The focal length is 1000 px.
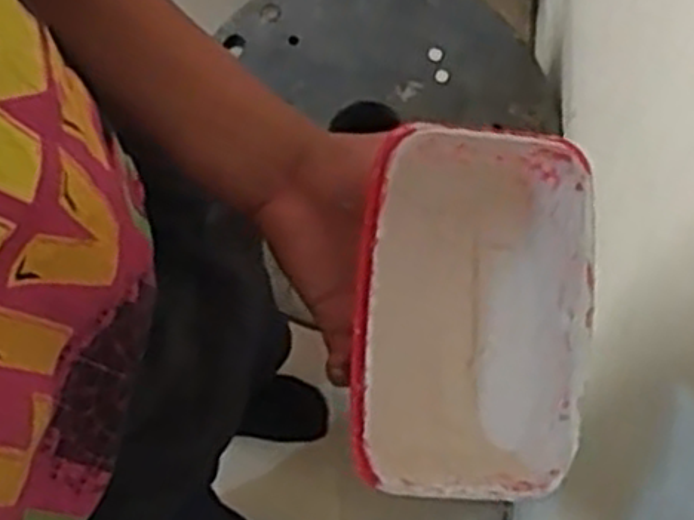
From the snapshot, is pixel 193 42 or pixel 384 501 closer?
pixel 193 42

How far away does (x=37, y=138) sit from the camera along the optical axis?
1.159ft

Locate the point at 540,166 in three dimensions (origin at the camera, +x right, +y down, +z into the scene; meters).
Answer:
(0.090, -0.044, 0.463)

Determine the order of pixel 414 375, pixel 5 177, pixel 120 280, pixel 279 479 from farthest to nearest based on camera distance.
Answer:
1. pixel 279 479
2. pixel 414 375
3. pixel 120 280
4. pixel 5 177

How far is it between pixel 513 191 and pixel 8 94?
256mm

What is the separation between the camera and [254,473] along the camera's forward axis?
1495 millimetres

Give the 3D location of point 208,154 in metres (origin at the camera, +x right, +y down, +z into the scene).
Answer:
(-0.070, -0.053, 0.506)

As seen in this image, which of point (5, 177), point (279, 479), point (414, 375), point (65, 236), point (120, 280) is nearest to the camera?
point (5, 177)

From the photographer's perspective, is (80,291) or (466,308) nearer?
(80,291)

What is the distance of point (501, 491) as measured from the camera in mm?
427

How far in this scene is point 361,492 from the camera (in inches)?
59.14

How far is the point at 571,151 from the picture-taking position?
432 mm

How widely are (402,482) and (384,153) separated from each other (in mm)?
140

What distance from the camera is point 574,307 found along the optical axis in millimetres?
439

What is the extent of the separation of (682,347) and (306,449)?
90.4 centimetres

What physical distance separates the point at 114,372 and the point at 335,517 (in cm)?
110.9

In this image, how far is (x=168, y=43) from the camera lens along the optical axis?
19.68 inches

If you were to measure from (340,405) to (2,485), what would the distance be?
119.5 centimetres

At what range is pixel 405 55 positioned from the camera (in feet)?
4.306

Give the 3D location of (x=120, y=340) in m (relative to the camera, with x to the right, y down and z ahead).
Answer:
(-0.099, 0.035, 0.443)

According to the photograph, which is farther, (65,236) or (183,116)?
(183,116)

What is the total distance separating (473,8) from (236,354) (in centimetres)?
80.1

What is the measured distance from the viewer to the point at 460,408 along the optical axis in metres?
0.475
